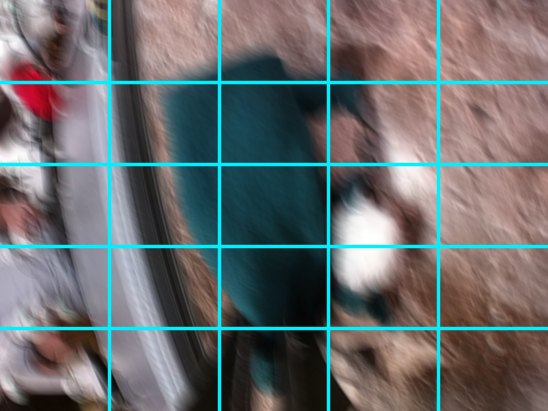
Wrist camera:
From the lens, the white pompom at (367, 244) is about 2.5 inches away.
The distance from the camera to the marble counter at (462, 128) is 2.2 inches.
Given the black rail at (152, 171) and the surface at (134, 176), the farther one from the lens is the surface at (134, 176).
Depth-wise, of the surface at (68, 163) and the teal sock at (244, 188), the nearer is the teal sock at (244, 188).
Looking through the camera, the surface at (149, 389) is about 11.4 inches away.
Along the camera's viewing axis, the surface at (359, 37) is 2.7 inches out.
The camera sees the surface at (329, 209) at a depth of 2.7 inches.
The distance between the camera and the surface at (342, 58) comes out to 2.9 inches.
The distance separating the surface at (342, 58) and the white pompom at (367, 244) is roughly 2.0 inches.
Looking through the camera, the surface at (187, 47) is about 5.0 inches away.
